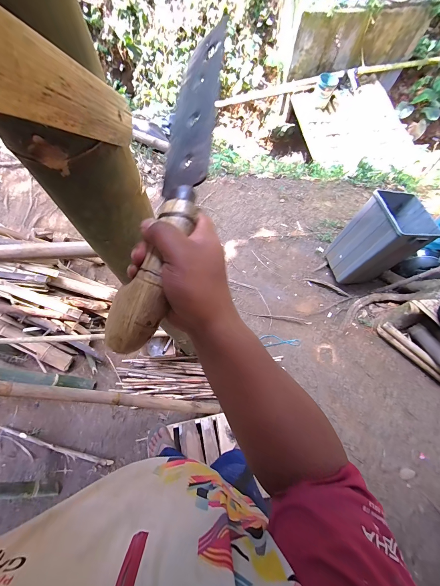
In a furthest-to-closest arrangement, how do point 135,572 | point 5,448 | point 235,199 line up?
point 235,199, point 5,448, point 135,572

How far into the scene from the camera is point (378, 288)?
5.814 ft

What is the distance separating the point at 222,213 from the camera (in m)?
2.059

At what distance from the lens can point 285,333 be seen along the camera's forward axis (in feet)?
5.585

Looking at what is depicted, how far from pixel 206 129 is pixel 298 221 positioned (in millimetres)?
1970

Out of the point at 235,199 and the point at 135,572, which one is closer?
the point at 135,572

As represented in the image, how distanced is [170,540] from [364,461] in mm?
1687

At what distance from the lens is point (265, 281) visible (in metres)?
1.829

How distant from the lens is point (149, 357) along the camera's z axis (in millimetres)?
1503

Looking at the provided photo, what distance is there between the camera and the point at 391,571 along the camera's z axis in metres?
0.193

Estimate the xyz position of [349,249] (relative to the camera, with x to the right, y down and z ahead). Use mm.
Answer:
(813, -271, 1644)

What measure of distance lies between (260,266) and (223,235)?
370 millimetres

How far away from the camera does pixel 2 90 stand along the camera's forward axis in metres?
0.126

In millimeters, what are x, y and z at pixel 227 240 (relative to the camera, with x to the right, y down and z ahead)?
(56, -395, 1960)

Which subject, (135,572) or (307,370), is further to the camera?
(307,370)

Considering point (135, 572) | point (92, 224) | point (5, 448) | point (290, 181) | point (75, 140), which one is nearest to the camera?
point (135, 572)

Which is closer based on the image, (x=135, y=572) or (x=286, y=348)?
(x=135, y=572)

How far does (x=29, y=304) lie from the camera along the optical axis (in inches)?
53.59

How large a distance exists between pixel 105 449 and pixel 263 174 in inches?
98.03

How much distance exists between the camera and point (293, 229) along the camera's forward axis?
78.85 inches

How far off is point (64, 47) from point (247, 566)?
42.1 centimetres

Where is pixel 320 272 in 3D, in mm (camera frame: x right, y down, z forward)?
(719, -144, 1863)

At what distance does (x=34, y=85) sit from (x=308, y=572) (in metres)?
0.351
